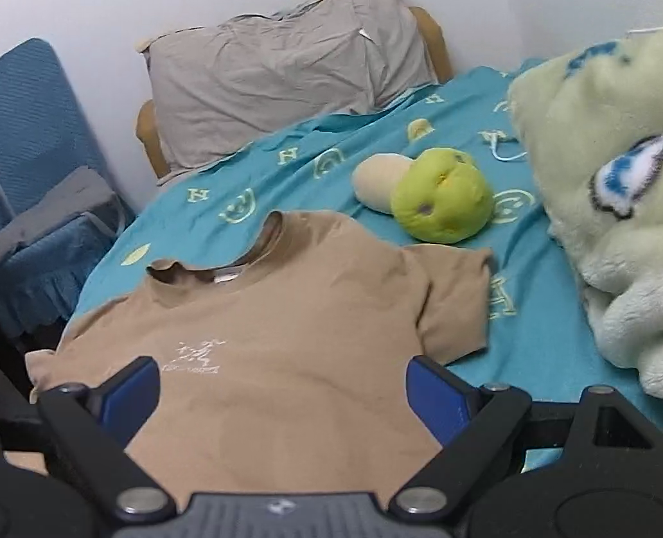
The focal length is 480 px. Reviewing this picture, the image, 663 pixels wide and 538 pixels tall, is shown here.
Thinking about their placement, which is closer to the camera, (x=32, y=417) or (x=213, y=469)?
(x=32, y=417)

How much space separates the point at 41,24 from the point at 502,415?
147.3cm

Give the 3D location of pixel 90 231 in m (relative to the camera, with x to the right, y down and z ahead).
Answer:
(-0.575, -0.087, 1.036)

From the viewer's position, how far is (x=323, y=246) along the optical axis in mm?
496

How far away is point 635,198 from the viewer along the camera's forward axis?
0.232m

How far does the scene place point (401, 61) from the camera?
39.98 inches

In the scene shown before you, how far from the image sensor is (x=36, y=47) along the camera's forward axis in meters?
1.086

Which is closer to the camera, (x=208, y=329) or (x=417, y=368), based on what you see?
(x=417, y=368)

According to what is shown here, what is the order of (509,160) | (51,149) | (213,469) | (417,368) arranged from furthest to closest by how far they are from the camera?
1. (51,149)
2. (509,160)
3. (213,469)
4. (417,368)

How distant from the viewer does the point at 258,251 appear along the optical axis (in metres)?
0.529

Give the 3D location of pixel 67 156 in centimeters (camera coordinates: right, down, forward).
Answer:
(-78.7, -33.4, 124.3)

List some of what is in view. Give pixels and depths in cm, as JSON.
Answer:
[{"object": "grey pillow", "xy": [275, 70], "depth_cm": 99.3}, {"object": "teal bed sheet", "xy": [519, 354], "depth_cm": 34.6}, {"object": "green plush toy", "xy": [444, 200], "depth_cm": 45.4}, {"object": "pale green fleece blanket", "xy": [662, 210], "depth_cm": 21.4}, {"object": "tan T-shirt", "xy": [288, 346], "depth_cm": 40.8}]

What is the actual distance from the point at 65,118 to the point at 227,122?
58.1 centimetres

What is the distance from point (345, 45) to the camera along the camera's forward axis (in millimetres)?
989

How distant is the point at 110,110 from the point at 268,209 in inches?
33.39

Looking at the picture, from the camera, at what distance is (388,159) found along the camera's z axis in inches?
21.56

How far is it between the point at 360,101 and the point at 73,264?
0.772 metres

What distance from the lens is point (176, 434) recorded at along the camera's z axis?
1.238ft
